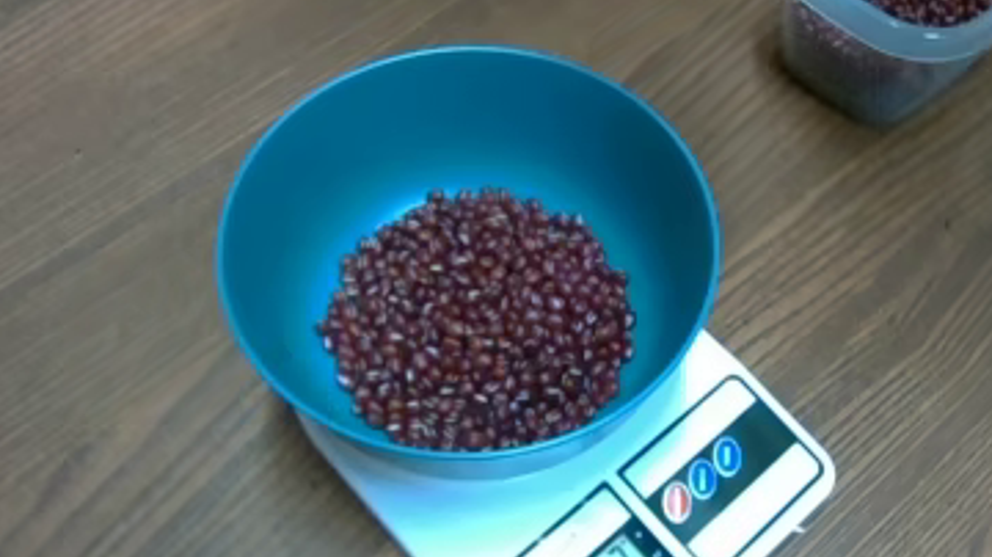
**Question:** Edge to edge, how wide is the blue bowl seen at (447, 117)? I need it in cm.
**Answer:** Somewhere near 16.6 cm.

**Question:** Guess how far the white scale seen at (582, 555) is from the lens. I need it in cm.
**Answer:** Around 33.8 cm.

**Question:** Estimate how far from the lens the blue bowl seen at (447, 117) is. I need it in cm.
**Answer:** Estimated at 35.5 cm.

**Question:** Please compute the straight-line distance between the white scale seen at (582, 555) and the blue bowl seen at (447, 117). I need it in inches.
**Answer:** My estimate is 7.1 in.

